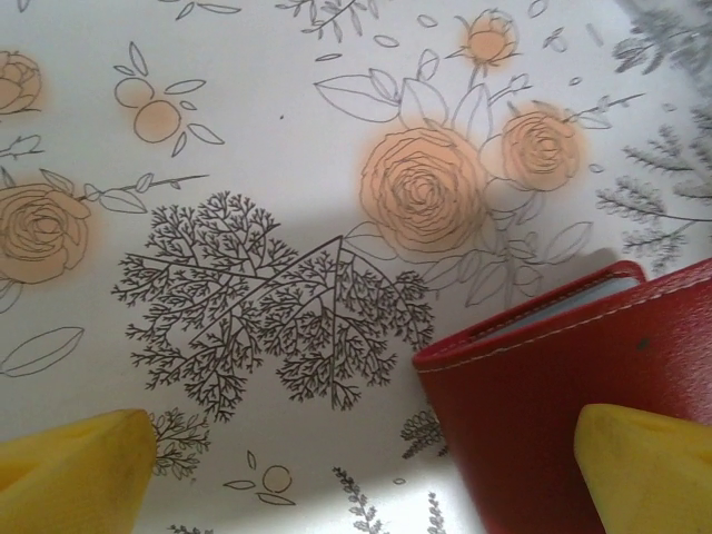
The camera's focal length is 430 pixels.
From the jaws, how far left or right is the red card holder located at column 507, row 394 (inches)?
right: 1.2 in

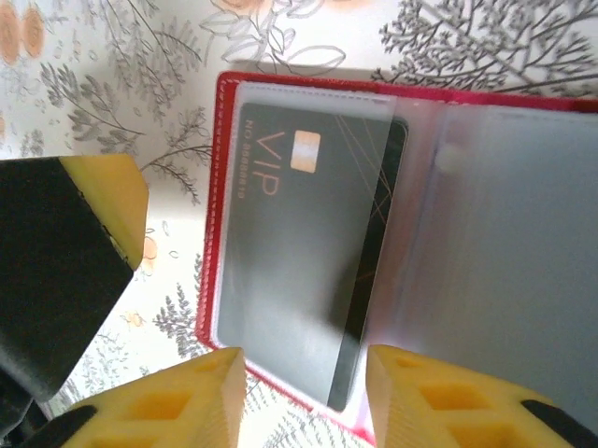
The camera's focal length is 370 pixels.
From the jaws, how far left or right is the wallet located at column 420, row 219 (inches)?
right: 1.2 in

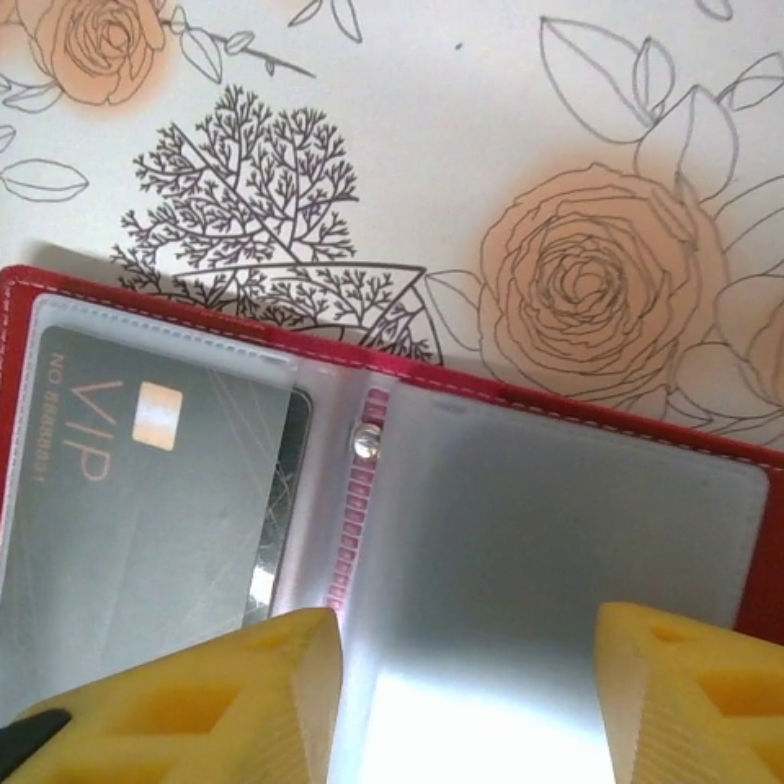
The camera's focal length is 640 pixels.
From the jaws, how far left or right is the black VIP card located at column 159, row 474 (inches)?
left: 2.2 in

